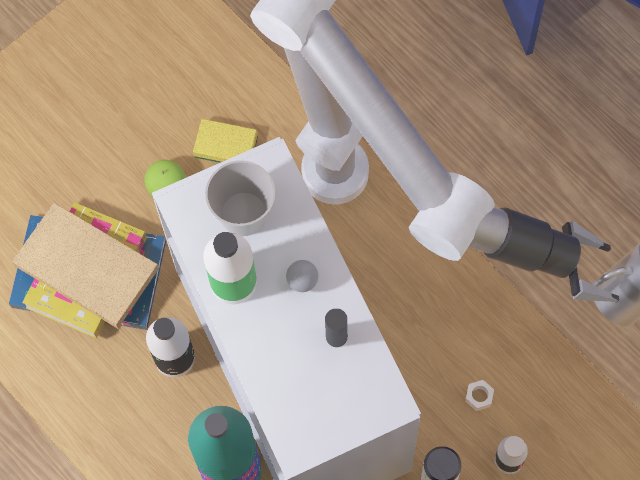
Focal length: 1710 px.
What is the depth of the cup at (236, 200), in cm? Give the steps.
Physical size: about 9.6 cm
Edges: (227, 229), (250, 162)
Apparent size = sqrt((250 - 227)^2 + (229 - 162)^2) = 71 px
Distance = focal length * physical size / apparent size = 1710 * 9.6 / 71 = 231.2 cm
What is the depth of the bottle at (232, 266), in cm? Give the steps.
Physical size: about 5.9 cm
Edges: (207, 272), (253, 263)
Apparent size = sqrt((253 - 207)^2 + (272 - 263)^2) = 47 px
Distance = focal length * physical size / apparent size = 1710 * 5.9 / 47 = 214.7 cm
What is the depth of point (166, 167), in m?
2.64
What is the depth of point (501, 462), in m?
2.48
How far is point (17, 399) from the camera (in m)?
2.58
